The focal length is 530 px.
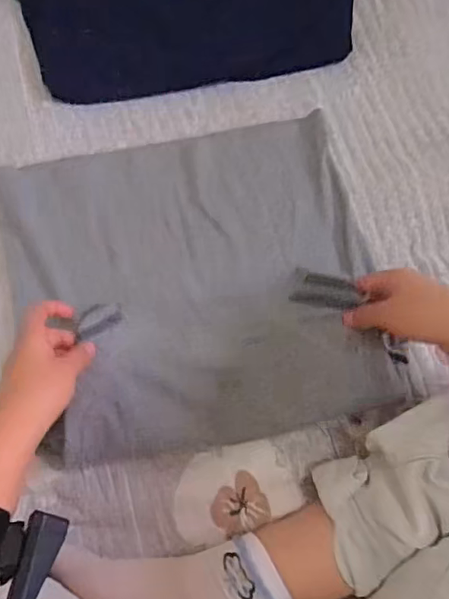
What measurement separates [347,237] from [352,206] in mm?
40

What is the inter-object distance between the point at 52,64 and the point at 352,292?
1.399 feet

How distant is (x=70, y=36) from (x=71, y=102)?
0.07m

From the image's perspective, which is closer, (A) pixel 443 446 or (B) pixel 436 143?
(A) pixel 443 446

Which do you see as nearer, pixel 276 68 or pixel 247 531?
pixel 247 531

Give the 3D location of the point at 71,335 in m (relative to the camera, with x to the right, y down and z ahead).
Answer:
(-0.142, 0.035, 0.482)

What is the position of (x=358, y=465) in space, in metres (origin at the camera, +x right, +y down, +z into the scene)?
(0.123, 0.155, 0.494)

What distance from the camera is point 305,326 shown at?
1.775ft

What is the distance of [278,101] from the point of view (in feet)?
2.14

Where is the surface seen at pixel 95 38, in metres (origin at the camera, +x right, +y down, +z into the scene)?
(-0.149, -0.292, 0.631)

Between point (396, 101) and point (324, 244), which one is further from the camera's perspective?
point (396, 101)

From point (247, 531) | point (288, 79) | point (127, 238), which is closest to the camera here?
point (247, 531)

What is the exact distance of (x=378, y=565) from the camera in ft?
1.51

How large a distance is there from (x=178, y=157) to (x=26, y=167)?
0.542 ft

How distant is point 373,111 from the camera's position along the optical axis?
661mm

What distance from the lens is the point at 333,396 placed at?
0.54 meters

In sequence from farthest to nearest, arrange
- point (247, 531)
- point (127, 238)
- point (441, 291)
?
point (127, 238) → point (247, 531) → point (441, 291)

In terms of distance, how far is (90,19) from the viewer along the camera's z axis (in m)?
0.63

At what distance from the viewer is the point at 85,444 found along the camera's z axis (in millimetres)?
474

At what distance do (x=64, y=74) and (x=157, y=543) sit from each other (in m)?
0.53

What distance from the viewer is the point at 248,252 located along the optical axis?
0.59m

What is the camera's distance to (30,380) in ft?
1.33

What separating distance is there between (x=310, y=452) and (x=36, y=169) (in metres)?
0.42
